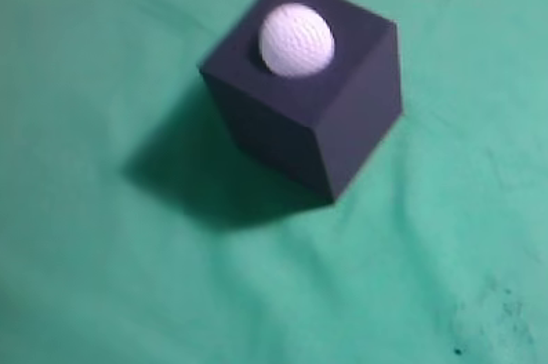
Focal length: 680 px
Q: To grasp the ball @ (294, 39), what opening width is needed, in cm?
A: ~4.0 centimeters
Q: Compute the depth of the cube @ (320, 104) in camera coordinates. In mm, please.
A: ~360 millimeters
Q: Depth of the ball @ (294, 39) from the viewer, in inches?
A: ~14.2 inches
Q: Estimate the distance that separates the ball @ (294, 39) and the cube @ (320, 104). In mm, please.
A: ~37 millimeters
